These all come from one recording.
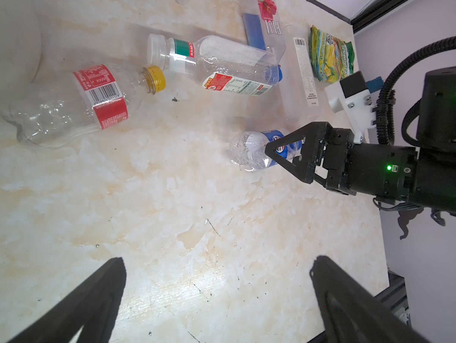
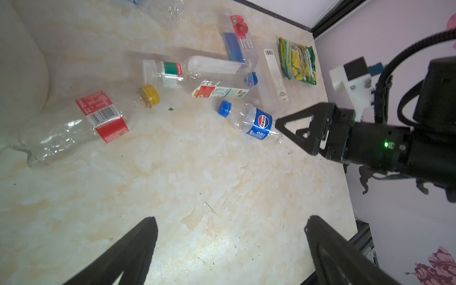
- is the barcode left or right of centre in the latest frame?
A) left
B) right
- A
